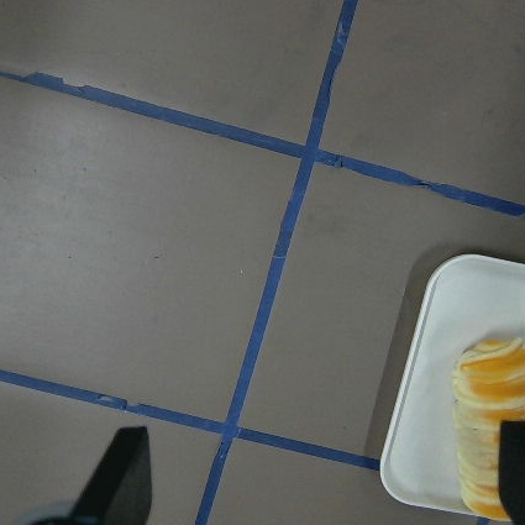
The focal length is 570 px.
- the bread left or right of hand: right
